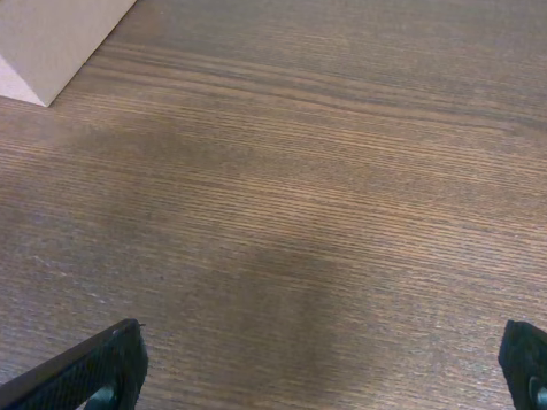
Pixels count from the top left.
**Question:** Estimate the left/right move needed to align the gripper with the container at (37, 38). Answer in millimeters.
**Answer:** left by 175

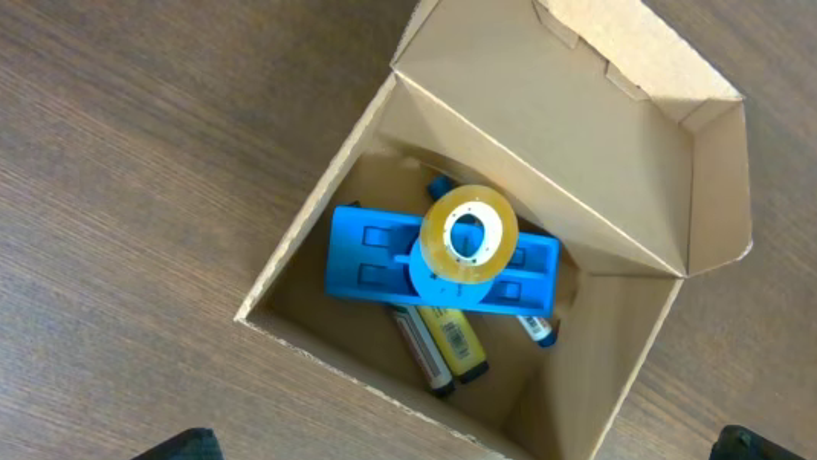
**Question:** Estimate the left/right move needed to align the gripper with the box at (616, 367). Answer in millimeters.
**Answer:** right by 82

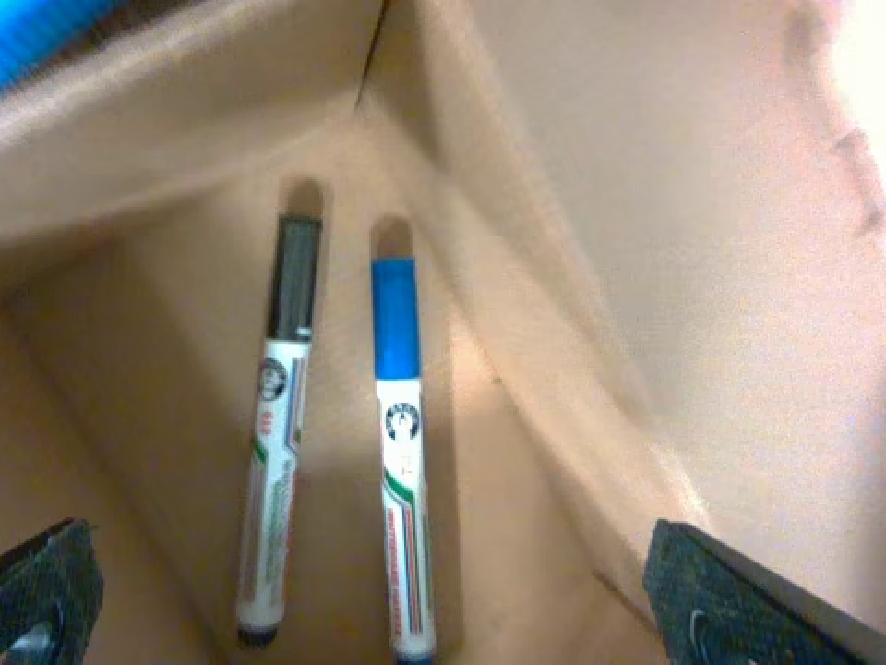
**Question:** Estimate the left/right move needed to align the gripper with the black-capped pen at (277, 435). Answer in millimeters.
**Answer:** left by 33

